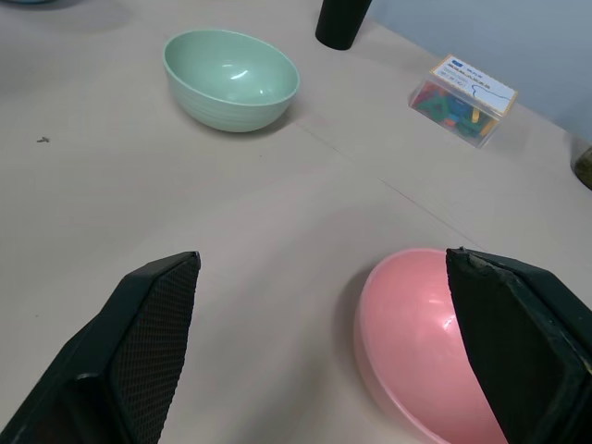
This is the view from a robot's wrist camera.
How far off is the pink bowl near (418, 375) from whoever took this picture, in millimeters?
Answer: 254 mm.
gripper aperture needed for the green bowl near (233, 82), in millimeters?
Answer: 120 mm.
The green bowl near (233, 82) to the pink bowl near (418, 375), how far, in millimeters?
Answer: 337 mm.
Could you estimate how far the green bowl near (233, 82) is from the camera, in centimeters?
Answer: 40.4 cm.
